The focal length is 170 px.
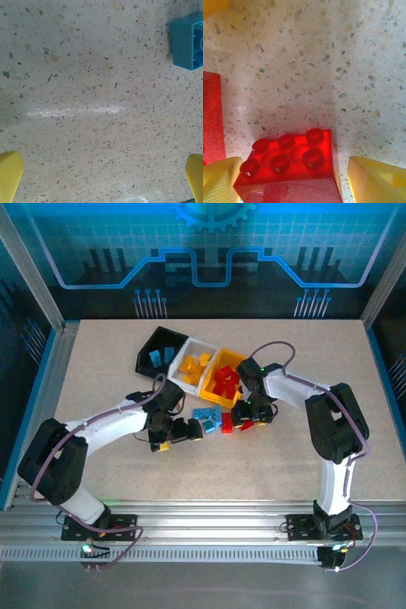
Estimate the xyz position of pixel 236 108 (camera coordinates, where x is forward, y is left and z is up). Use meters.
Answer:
(0.093, 0.039, -0.004)

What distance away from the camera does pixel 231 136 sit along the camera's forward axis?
0.103 meters

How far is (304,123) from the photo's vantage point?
0.093 m

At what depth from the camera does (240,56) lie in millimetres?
80

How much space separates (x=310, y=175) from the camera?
0.225ft

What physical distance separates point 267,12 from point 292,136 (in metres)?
0.063

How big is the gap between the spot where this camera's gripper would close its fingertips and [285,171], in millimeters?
21

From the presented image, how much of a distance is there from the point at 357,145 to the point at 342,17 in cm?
6.7

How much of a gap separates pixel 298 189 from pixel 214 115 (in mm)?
58

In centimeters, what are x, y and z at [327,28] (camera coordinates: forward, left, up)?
(7.1, -1.0, 3.1)

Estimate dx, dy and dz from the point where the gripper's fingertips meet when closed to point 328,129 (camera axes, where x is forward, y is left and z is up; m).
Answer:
(0.001, -0.019, 0.020)

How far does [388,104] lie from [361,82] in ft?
0.059

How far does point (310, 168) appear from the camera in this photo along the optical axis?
0.071m

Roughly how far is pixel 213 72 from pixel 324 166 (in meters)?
0.073

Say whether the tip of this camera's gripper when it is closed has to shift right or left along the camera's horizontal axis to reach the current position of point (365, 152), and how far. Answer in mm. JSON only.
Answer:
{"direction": "right", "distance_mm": 40}

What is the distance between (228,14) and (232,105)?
0.047 meters

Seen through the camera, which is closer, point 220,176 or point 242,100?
point 220,176

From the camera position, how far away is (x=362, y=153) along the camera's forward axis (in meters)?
0.098

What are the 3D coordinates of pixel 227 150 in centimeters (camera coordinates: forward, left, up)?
(10.8, 5.2, -3.4)

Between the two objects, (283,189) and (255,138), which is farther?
(255,138)

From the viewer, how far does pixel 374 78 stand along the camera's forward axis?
0.259 feet

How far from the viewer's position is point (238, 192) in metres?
0.074

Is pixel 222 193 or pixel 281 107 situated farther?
pixel 281 107

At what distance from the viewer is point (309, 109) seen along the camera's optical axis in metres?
0.089
